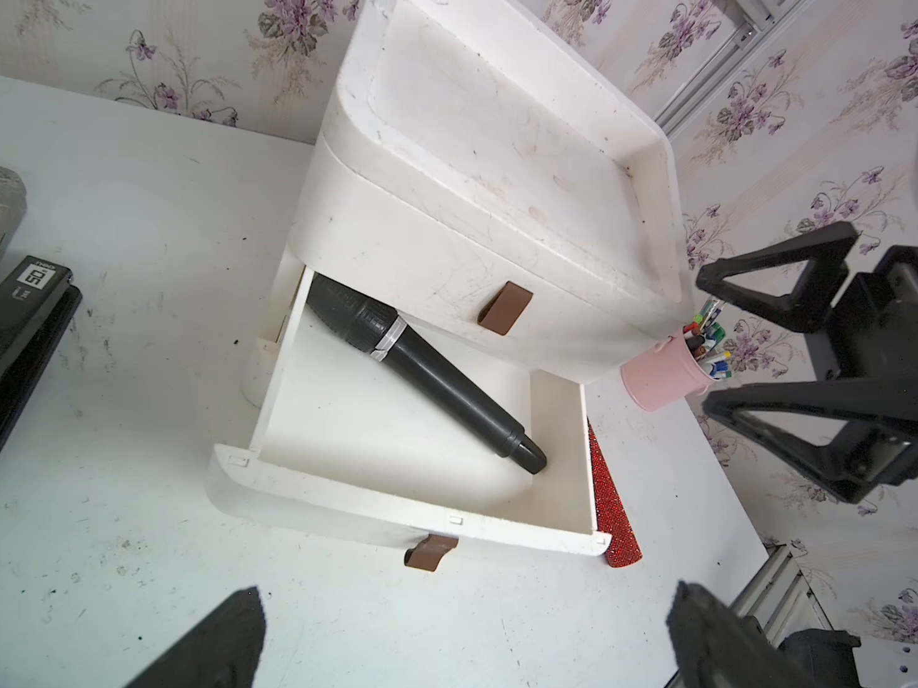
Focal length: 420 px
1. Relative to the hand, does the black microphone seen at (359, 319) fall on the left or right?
left
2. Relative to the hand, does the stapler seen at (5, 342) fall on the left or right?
left
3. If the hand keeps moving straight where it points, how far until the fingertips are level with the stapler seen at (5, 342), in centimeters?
16.9 centimeters
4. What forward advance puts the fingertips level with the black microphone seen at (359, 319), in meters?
0.216 meters
